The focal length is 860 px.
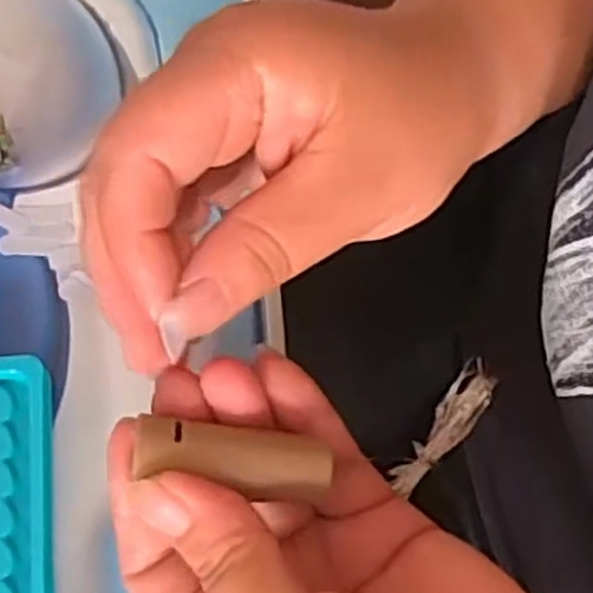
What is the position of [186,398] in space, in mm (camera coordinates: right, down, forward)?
(-29, 26, 219)

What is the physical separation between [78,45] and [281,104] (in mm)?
162

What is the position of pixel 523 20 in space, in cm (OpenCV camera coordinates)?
(5.9, -7.3, 23.5)

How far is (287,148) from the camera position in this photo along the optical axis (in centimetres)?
20.8

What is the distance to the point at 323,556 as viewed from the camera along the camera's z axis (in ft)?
0.754

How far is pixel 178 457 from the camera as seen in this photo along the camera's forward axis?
0.207m

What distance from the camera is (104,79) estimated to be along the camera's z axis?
1.054 ft

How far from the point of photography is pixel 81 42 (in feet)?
1.079

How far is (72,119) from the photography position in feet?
1.033

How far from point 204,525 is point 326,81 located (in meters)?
0.107

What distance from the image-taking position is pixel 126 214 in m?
0.188

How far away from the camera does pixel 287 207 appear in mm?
203

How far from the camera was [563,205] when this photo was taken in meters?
0.237

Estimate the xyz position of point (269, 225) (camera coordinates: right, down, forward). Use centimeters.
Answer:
(-0.7, -1.7, 20.2)

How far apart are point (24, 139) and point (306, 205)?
15.4 cm

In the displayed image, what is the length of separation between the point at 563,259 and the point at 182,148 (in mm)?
112
